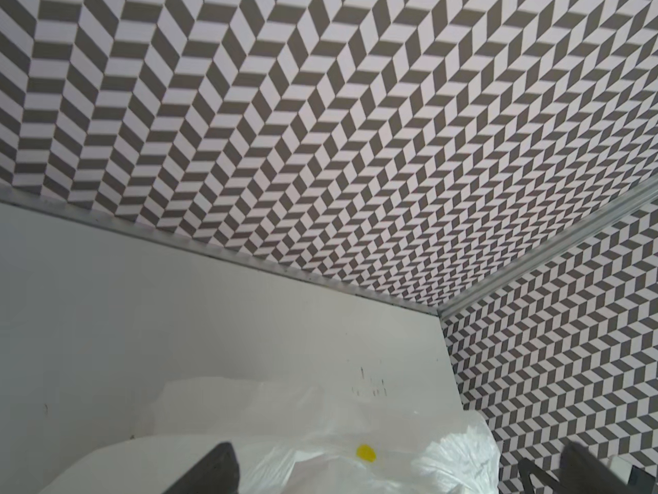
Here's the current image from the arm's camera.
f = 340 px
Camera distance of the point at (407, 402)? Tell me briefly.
Close to 75.1 cm.
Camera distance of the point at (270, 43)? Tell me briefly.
Close to 37.5 cm.
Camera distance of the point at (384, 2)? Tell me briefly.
Close to 34.5 cm.
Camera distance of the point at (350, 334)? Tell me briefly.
Close to 74.5 cm.
